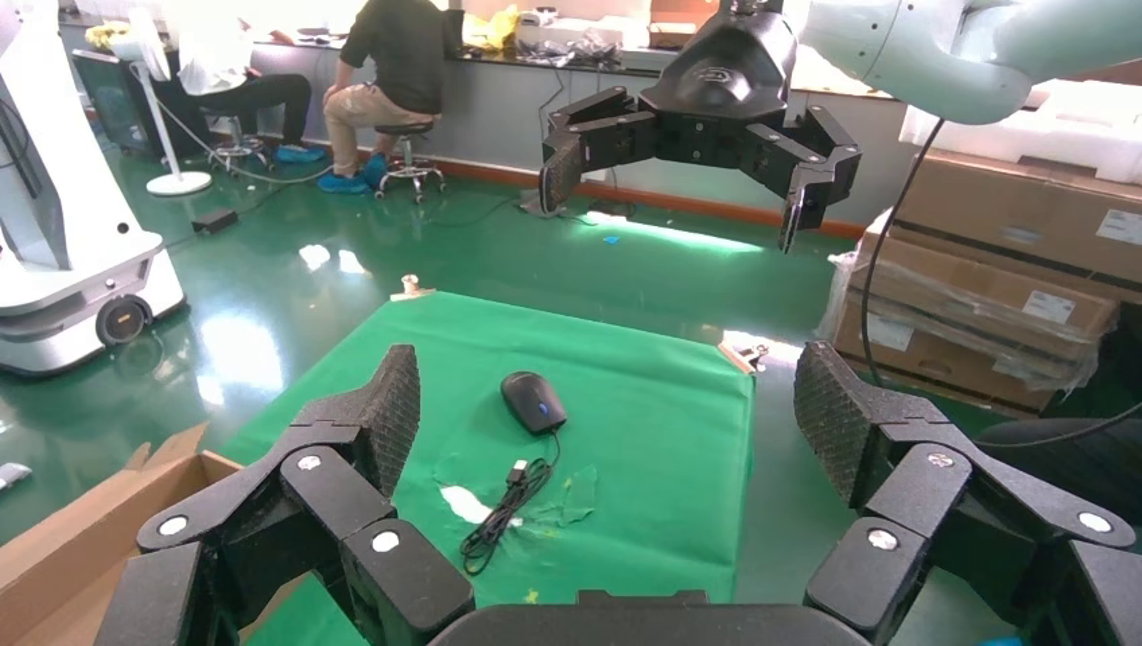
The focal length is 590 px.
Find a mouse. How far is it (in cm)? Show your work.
Position in the image: (535, 399)
Edges: (511, 414), (553, 390)
Size in pixels = √((553 - 511)² + (414 - 390)²) = 48 px
True size ≈ 5.9 cm
Distance = focal length · true size / size in pixels = 590 · 5.9 / 48 = 72.5 cm
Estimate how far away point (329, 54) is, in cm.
309.6
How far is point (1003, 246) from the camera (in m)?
1.501
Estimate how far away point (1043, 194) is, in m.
1.410
